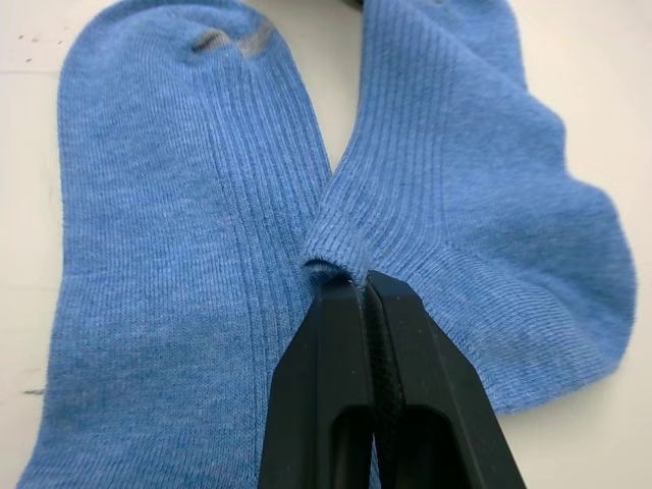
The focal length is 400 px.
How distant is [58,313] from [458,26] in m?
0.169

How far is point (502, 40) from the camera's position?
161mm

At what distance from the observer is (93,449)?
0.081 metres

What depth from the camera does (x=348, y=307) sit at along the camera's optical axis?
0.075 meters

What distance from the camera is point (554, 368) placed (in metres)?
0.098

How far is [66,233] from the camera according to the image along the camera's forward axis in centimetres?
10.2

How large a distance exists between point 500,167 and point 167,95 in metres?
0.107

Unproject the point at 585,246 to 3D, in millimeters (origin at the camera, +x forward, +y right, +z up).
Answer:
(111, 74, -1)

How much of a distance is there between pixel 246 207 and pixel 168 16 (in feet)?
0.265

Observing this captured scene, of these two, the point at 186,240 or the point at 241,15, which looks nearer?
the point at 186,240

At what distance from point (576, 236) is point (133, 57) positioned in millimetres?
146

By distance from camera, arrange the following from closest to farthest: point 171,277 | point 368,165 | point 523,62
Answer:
point 171,277
point 368,165
point 523,62

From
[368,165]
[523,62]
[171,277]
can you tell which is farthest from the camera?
[523,62]

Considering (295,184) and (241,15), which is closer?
(295,184)

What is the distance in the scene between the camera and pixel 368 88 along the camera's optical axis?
0.134 metres

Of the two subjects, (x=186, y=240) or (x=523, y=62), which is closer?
(x=186, y=240)

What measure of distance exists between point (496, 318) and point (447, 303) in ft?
0.042

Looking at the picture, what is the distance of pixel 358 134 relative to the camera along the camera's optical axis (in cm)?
12.6

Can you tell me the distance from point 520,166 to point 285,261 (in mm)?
83

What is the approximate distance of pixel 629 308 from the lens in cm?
10.7

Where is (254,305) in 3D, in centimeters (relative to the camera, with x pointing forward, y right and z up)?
(9.7, -1.7, -1.5)

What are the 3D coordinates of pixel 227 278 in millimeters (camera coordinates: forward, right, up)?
(99, -24, -9)

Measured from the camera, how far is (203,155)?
114 millimetres
